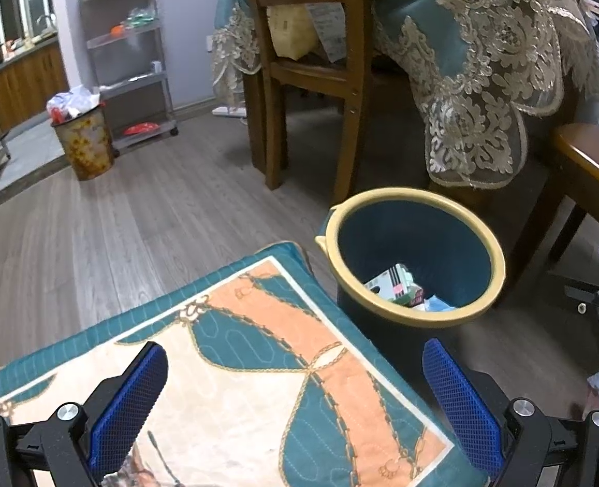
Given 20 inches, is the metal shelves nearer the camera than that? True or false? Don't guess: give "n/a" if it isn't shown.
False.

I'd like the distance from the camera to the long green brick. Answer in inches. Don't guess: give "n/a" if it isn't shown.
n/a

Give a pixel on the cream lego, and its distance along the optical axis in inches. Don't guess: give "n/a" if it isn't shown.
n/a

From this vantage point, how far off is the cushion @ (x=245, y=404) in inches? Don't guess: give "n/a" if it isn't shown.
11.5 inches.

